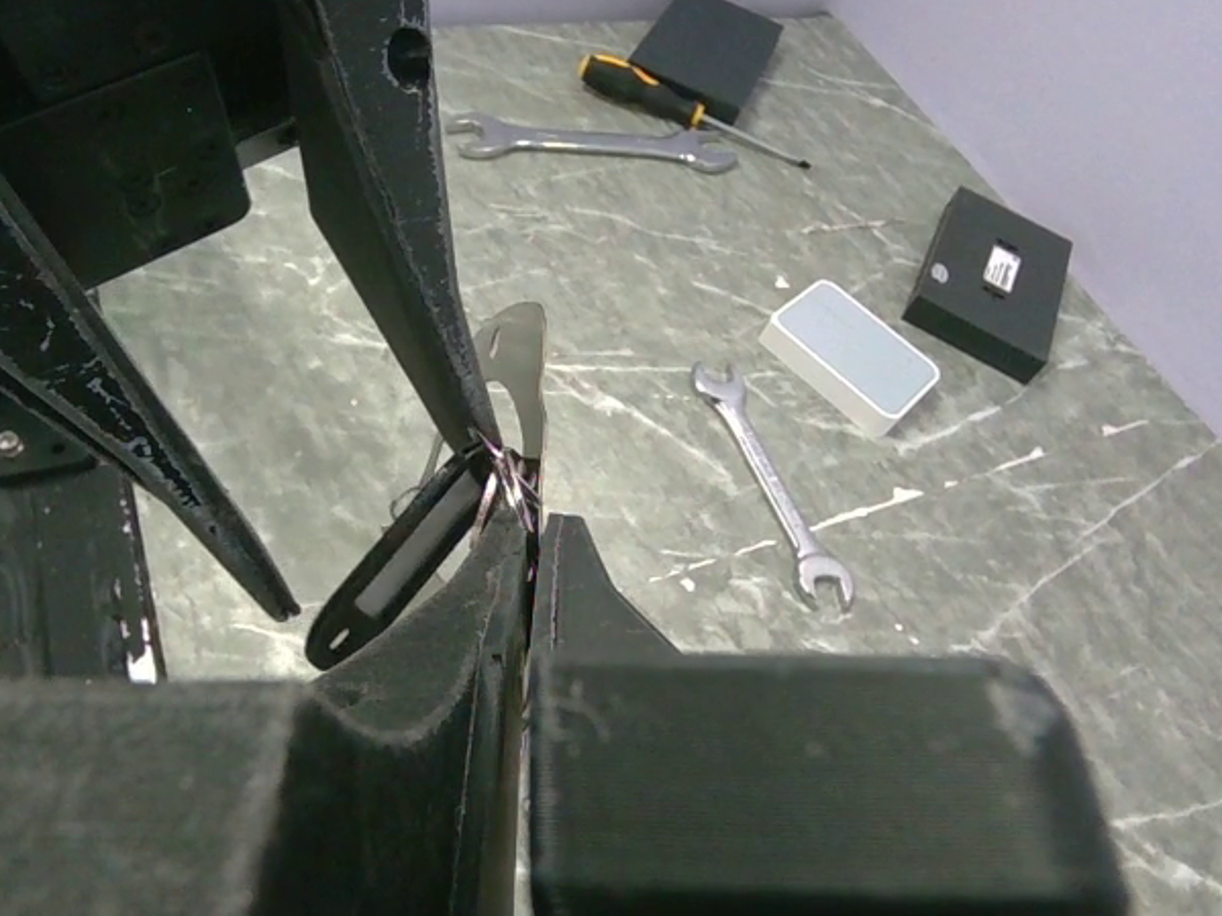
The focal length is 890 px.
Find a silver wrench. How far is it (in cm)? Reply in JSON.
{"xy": [725, 390], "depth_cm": 55.5}
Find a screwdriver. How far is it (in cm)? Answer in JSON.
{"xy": [613, 74], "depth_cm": 69.8}
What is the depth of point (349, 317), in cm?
52.9
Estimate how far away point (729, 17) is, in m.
0.787
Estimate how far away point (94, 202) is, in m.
0.157
